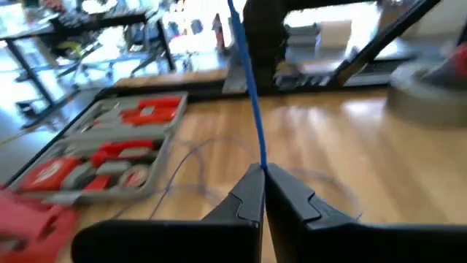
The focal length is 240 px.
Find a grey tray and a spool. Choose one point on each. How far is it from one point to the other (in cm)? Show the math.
Grey tray: pixel (119, 131), depth ≈ 42.0 cm
Spool: pixel (430, 104), depth ≈ 34.8 cm
Offset across the image ≈ 50.1 cm
Depth offset = 42.0 − 34.8 = 7.2 cm
Total distance = √(offset across the image² + depth offset²) = √(50.1² + 7.2²) = 50.6 cm
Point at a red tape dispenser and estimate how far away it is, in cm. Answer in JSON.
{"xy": [36, 223], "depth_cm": 25.1}
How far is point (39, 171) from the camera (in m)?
0.347
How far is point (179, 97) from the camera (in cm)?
50.0
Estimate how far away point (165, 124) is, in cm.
41.9
